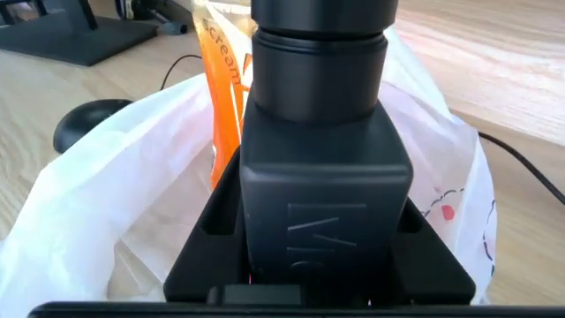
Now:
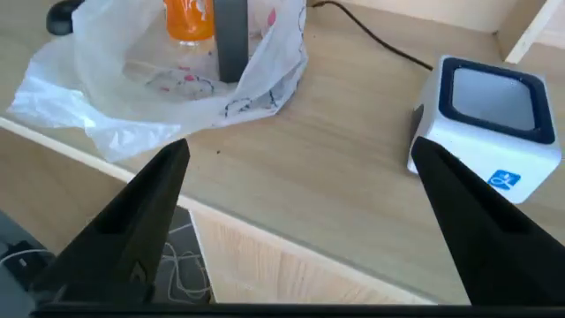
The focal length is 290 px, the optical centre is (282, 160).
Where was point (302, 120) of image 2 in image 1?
out of view
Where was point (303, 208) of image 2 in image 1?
out of view
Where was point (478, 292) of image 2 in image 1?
on the gripper
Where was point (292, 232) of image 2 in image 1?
out of view
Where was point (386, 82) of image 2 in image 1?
out of view
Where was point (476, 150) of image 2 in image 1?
out of view
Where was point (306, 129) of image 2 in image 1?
out of view
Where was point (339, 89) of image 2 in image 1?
out of view
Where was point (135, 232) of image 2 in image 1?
on the gripper
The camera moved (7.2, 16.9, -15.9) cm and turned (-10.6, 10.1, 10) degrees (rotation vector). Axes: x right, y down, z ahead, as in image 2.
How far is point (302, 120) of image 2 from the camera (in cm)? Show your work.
Match in image 1: out of view, so can't triangulate
Depth by eye ~ 26.8 cm
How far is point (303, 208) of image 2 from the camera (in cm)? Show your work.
Match in image 1: out of view, so can't triangulate
Depth by eye ~ 20.9 cm
